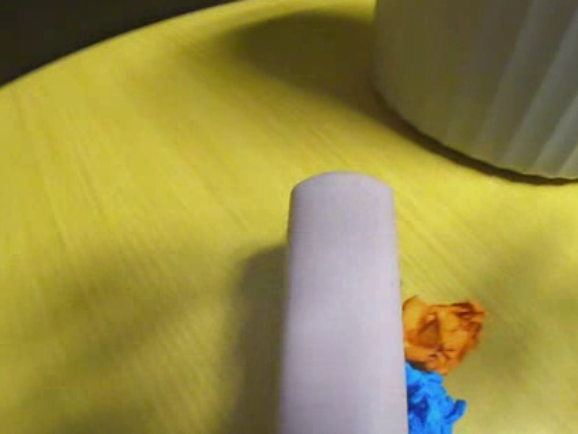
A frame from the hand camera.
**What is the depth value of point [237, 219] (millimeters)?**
Close to 219 mm.

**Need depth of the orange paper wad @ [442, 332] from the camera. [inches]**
It's 6 in away.

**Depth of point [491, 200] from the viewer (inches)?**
Depth: 9 in.

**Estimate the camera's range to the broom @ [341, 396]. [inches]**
The broom @ [341, 396] sits about 4 in away.

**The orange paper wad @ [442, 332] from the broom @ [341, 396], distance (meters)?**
About 0.06 m apart.

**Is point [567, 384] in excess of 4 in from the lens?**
Yes

